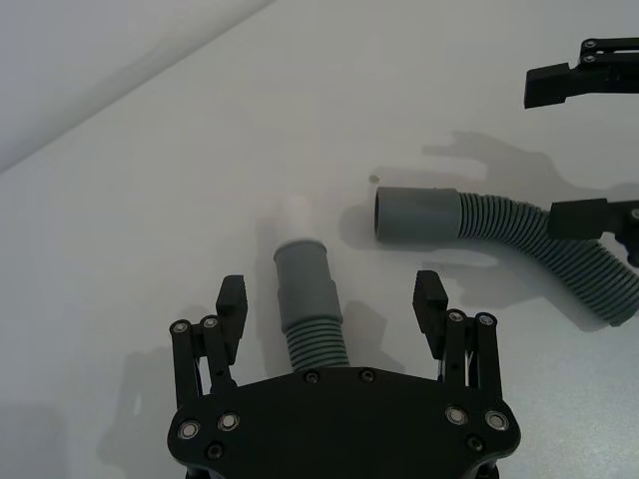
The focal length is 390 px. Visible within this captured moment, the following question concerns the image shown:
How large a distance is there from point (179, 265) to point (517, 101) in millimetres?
249

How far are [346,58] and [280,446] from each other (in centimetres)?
25.8

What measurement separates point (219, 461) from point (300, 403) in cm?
2.2

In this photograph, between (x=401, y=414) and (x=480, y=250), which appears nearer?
(x=401, y=414)

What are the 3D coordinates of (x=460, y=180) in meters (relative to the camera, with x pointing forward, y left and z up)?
(0.223, -0.081, 0.035)

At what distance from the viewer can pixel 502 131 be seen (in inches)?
9.84

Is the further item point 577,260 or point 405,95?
point 405,95

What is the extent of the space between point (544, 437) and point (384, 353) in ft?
0.23

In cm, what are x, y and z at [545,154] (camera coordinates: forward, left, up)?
(24.5, -14.3, 5.5)

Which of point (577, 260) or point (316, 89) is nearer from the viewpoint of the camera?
point (577, 260)

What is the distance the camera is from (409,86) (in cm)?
26.4

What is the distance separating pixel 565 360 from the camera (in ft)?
0.57

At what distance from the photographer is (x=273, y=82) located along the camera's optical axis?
0.25m

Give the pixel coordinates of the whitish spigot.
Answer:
[293, 215]

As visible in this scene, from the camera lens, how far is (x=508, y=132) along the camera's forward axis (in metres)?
0.25

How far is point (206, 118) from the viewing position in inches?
9.26

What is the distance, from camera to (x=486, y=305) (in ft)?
0.61

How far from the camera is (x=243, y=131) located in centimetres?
23.0
